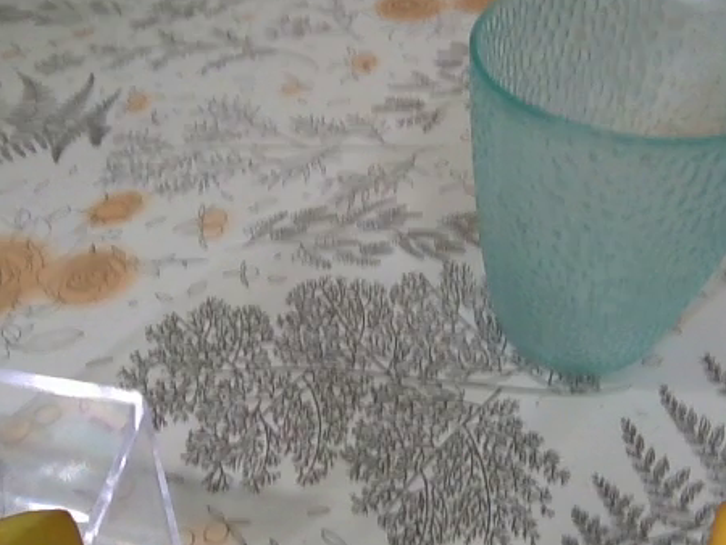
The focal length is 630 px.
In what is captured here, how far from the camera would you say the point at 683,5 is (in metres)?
0.157

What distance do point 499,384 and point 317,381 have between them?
58mm

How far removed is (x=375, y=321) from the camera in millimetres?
217

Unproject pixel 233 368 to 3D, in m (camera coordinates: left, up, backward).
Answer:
(0.043, -0.032, -0.209)

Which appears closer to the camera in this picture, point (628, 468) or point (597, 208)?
point (597, 208)

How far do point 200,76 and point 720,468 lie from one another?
11.66 inches

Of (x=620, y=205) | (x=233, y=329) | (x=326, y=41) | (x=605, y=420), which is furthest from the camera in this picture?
(x=326, y=41)

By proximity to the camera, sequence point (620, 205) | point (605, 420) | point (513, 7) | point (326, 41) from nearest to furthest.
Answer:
1. point (620, 205)
2. point (513, 7)
3. point (605, 420)
4. point (326, 41)

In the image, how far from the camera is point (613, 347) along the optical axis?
0.570 feet

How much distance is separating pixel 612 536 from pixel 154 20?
14.54 inches

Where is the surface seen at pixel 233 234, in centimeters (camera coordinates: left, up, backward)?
(5.1, 1.5, -25.3)

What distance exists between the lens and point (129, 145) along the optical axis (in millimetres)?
301

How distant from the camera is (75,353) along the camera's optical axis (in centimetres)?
21.9

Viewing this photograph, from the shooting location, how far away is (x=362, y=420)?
0.192m

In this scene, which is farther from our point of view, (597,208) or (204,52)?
(204,52)

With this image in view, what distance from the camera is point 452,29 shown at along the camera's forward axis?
348 mm

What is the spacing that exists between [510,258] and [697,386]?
0.260ft

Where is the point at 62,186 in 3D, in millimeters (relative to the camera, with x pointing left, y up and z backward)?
(133, 38, -284)

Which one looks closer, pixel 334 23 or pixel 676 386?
pixel 676 386

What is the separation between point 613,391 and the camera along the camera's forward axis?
0.623ft

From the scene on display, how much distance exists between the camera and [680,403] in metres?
0.185

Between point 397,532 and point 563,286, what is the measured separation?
3.12 inches

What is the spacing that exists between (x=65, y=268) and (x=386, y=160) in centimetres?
13.7
